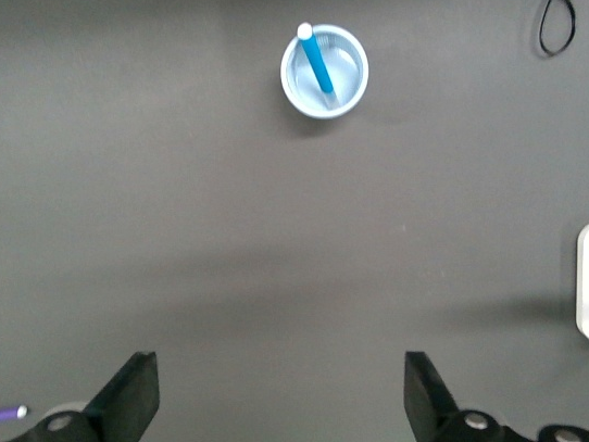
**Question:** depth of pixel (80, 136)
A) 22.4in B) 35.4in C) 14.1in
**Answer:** A

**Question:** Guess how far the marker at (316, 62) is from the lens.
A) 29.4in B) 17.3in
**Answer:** B

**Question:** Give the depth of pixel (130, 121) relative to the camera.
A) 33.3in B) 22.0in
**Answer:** B

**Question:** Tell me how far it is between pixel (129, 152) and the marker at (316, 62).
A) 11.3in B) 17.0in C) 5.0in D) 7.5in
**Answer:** A

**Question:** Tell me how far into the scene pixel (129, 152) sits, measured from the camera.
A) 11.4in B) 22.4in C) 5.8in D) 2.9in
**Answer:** B

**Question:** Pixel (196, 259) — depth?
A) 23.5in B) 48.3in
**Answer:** A

